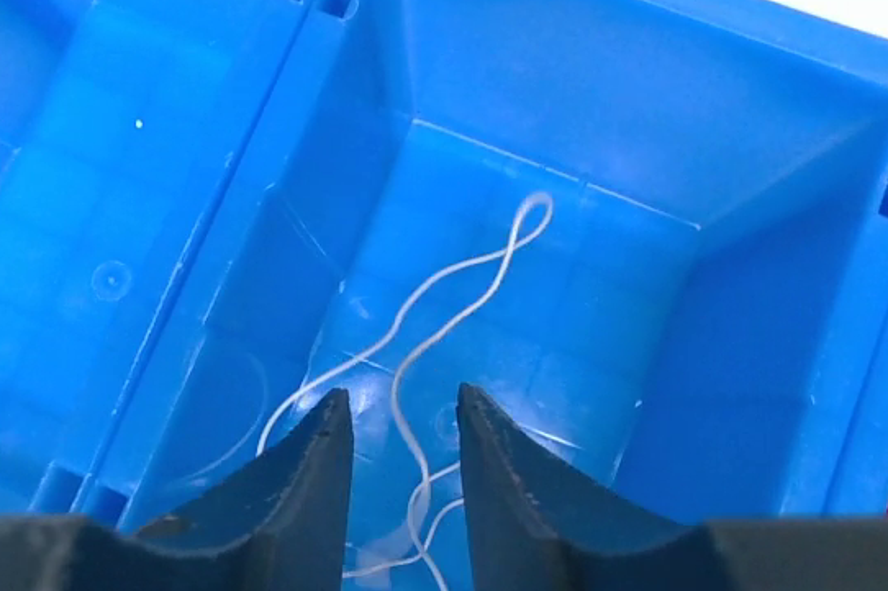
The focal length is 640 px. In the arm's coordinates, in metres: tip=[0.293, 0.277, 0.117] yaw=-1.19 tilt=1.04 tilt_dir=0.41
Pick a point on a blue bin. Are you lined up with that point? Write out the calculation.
Blue bin: pixel (77, 284)
Spot straight below the gripper: (419, 410)
Error right in the picture ≈ -0.141 m
Error up in the picture ≈ 0.052 m
Picture right, in the arm's axes = (cos(yaw), sin(yaw)) = (cos(-1.19), sin(-1.19)) = (0.372, -0.928)
Picture up, in the arm's axes = (-sin(yaw), cos(yaw)) = (0.928, 0.372)
Move = error right * picture right + error up * picture up = -0.141 * (0.372, -0.928) + 0.052 * (0.928, 0.372) = (-0.004, 0.150) m
Target = tip + move = (0.293, 0.277) + (-0.004, 0.150) = (0.289, 0.427) m
Distance to move = sqrt((-0.004)^2 + 0.150^2) = 0.150 m
Lined up (within 0.02 m)? 0.150 >= 0.02, so no
